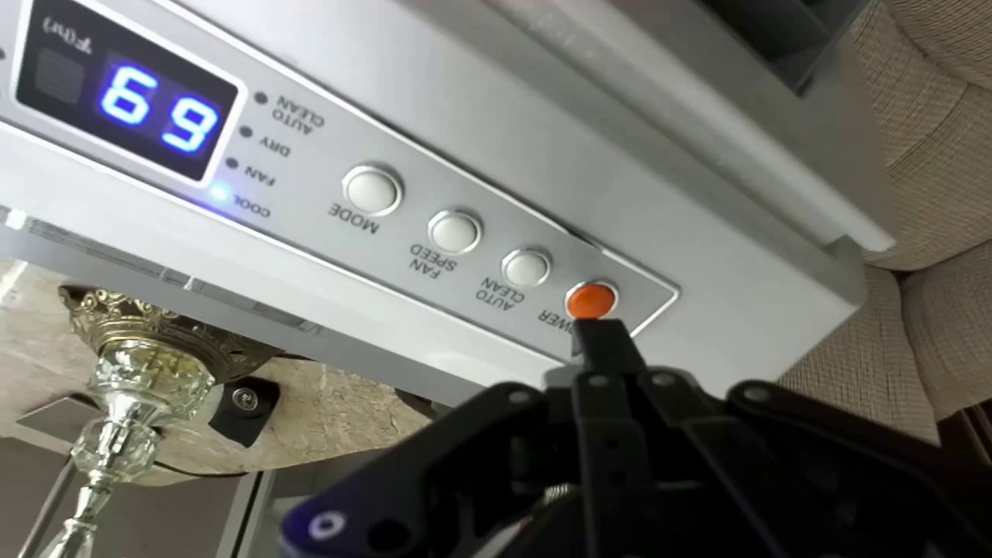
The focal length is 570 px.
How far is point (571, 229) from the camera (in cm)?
17.2
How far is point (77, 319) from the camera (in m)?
0.60
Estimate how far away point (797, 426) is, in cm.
11.0
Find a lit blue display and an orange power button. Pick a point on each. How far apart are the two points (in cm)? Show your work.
Lit blue display: at (147, 107), depth ~ 13.5 cm
Orange power button: at (590, 298), depth ~ 18.8 cm
Difference across the image ~ 12.3 cm
Depth difference = 18.8 - 13.5 = 5.3 cm
Total distance = sqrt(difference across the image**2 + depth difference**2) = sqrt(12.3**2 + 5.3**2) = 13.4 cm
